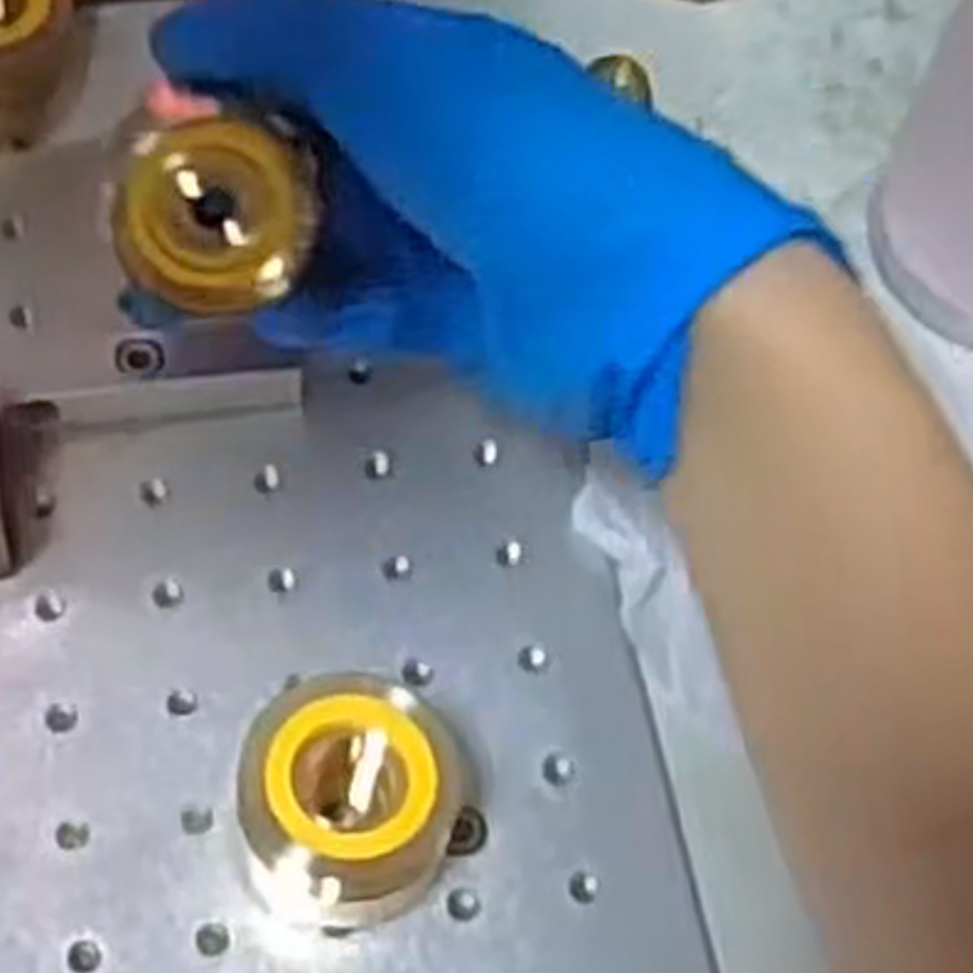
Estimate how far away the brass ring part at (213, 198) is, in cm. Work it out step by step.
Endpoints: (208, 101), (208, 321)
Physical span ≈ 4.2 cm
Span in the image = 321 - 101 = 220 px
Focal length ≈ 1770 px
Distance = focal length * physical span / span in the image = 1770 * 4.2 / 220 = 33.8 cm
